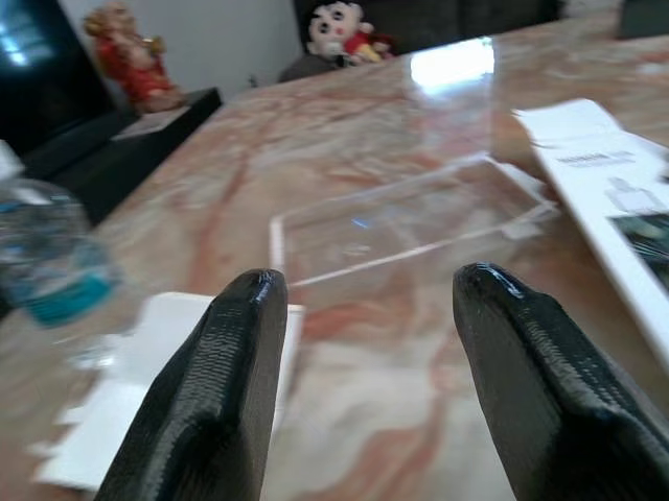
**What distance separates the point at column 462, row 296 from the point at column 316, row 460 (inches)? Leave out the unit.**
4.8

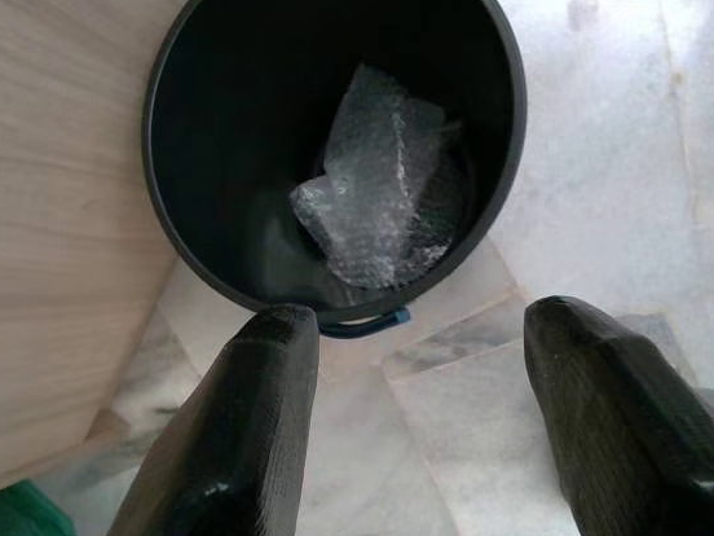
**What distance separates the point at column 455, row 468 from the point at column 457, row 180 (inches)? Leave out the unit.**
13.6

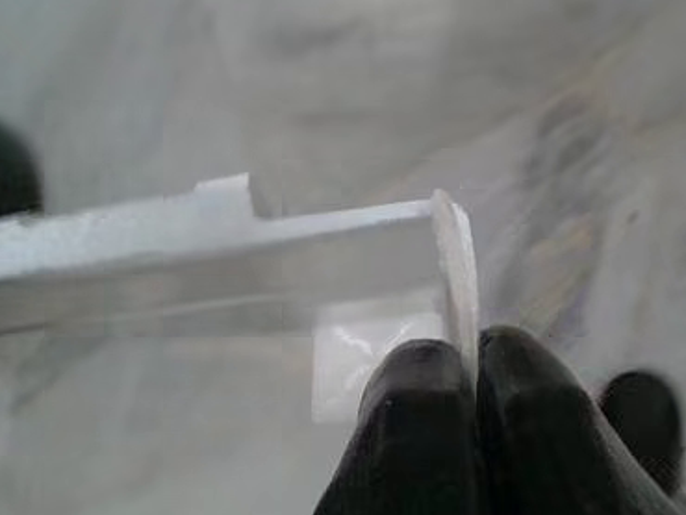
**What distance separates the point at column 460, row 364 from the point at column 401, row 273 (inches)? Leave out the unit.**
1.5

